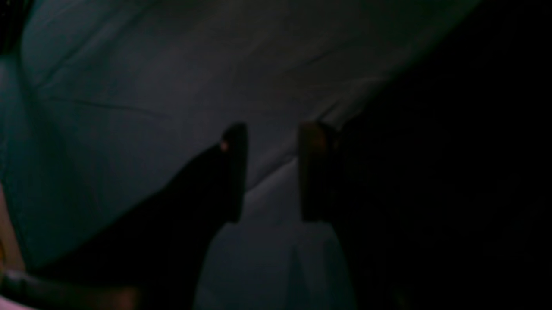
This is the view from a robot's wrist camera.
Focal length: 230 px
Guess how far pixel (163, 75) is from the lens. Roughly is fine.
approximately 24 centimeters
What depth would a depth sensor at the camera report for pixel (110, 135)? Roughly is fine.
approximately 25 centimeters
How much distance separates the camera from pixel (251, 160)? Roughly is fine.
approximately 21 centimeters
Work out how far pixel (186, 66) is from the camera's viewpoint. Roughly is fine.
approximately 23 centimeters
